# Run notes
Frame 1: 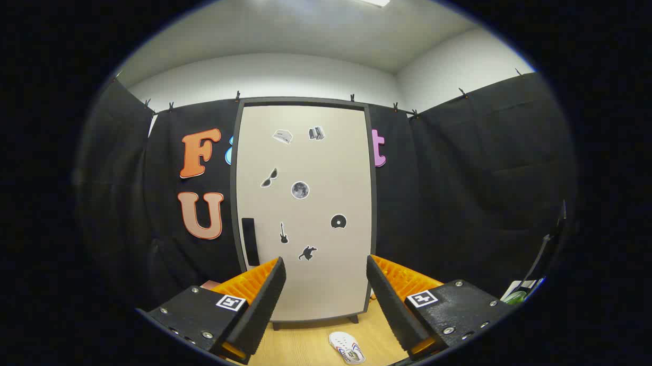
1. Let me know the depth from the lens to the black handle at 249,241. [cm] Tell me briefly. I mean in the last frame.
Approximately 35.3 cm.
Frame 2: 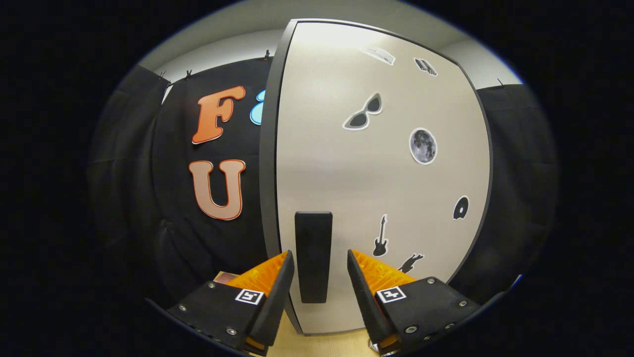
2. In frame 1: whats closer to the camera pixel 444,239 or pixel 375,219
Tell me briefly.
It's pixel 375,219.
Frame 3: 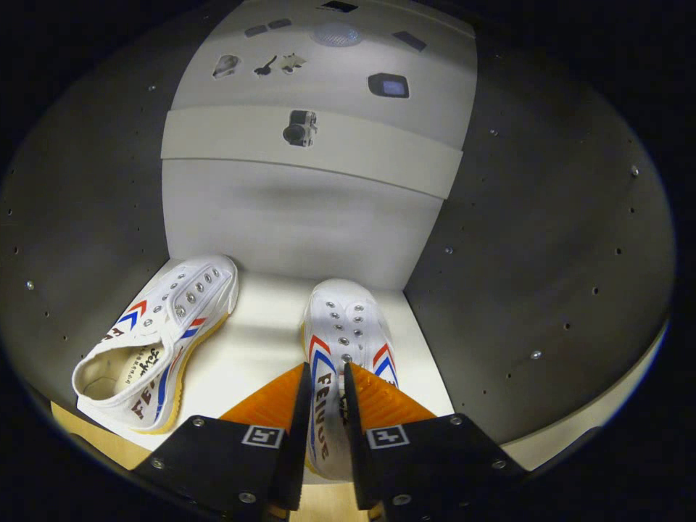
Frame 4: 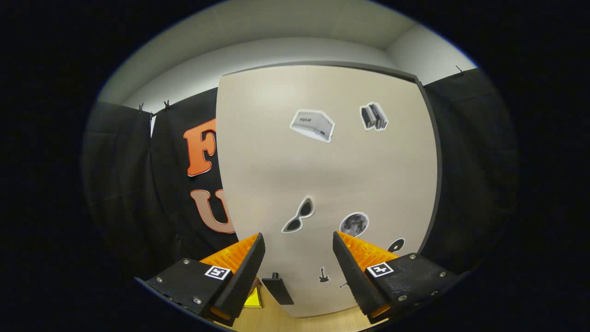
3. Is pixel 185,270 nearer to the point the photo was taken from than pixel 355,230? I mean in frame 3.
yep
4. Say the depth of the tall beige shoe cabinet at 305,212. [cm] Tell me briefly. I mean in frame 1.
Around 40.6 cm.
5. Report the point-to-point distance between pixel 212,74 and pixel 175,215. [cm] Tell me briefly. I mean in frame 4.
approx 98.6 cm
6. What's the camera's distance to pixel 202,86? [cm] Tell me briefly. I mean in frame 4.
64.2 cm from the camera.
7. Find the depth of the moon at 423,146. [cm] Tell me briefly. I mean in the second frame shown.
Its depth is about 15.5 cm.
